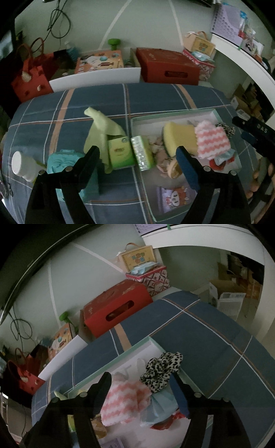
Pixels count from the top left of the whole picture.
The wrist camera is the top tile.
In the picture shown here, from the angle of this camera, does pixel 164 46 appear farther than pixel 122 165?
Yes

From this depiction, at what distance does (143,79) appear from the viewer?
0.529 metres

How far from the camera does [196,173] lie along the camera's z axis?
6.6 cm

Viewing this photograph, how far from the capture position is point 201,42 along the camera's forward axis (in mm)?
470

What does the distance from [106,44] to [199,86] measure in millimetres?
596

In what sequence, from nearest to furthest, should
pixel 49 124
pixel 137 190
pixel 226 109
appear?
pixel 137 190, pixel 49 124, pixel 226 109

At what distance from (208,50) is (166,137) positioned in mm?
767

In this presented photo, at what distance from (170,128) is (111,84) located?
272mm

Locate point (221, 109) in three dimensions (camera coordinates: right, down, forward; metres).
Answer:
(0.365, -0.038, 0.345)

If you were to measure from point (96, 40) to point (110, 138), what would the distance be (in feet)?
2.022

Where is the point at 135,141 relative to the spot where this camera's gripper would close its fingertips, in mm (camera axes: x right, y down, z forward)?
(-2, 7, 56)

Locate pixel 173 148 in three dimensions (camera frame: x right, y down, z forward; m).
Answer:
(0.072, 0.058, 0.191)

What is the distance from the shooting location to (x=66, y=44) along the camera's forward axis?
414 millimetres

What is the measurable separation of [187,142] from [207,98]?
0.982 ft

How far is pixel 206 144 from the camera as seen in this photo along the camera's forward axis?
0.186 meters

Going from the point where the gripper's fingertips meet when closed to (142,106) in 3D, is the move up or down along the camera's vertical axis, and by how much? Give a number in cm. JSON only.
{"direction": "up", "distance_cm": 6.9}

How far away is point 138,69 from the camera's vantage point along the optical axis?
0.395 meters

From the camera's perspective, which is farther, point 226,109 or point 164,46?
point 164,46

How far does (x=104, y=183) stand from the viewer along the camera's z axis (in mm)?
185

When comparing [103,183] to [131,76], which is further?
[131,76]

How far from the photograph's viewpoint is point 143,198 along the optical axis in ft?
0.561

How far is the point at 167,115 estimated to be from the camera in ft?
0.891

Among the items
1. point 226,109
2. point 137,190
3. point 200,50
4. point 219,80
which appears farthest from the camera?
point 219,80

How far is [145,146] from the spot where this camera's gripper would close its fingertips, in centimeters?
5.9

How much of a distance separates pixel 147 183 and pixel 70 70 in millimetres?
559

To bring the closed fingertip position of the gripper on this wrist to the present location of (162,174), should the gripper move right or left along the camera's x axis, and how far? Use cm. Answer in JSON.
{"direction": "right", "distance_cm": 5.4}

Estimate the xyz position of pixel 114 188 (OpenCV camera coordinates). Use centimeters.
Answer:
(-4.7, 14.3, 18.0)
